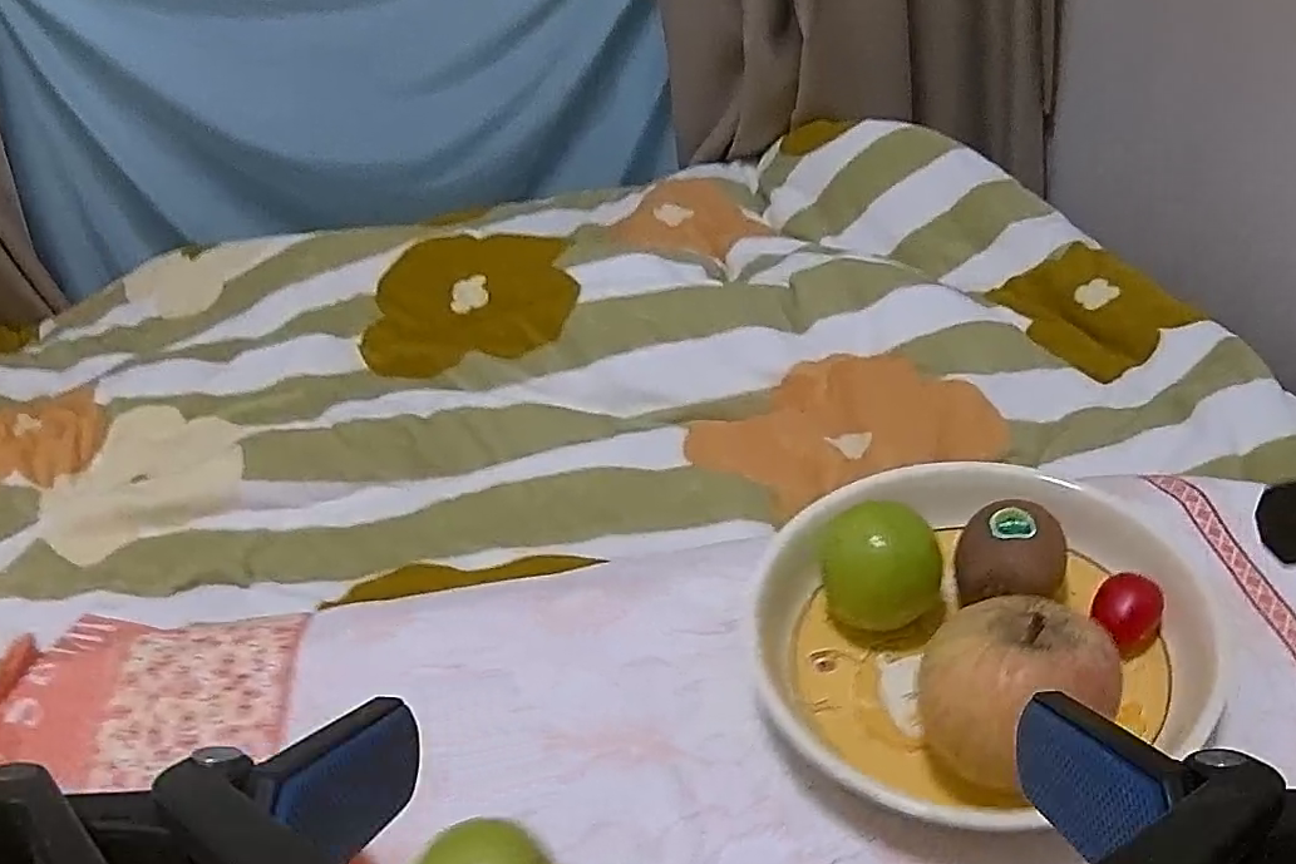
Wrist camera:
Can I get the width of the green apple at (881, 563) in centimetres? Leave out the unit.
5.2

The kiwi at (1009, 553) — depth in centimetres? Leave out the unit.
37.3

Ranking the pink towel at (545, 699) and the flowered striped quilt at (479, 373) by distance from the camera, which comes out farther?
flowered striped quilt

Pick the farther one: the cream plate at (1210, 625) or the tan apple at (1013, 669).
cream plate

